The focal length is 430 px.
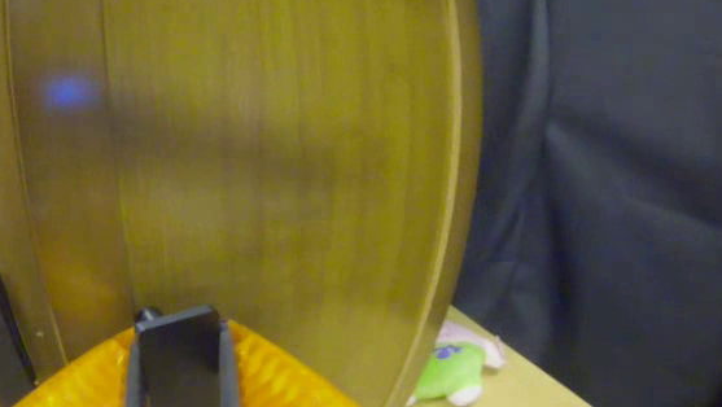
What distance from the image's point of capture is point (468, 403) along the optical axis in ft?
1.66

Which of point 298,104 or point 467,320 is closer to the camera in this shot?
point 298,104

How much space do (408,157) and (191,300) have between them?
0.525 feet

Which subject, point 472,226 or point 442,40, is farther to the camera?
point 472,226

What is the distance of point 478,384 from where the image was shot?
518 mm

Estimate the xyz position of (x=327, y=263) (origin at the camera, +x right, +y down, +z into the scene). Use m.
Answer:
(-0.019, 0.040, 0.246)

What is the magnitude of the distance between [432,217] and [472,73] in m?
0.12

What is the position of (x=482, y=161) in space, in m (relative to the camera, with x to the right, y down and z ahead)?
(0.258, -0.087, 0.833)

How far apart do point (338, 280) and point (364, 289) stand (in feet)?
0.10

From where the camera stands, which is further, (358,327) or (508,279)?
(508,279)

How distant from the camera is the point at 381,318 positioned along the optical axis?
312mm

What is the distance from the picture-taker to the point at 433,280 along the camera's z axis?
33.5cm

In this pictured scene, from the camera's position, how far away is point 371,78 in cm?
21.9

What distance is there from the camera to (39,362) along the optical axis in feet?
0.55

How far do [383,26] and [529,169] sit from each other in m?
0.82

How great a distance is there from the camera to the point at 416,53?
0.24 m

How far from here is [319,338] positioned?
27.3cm

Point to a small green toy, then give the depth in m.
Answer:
[451, 371], 0.513 m
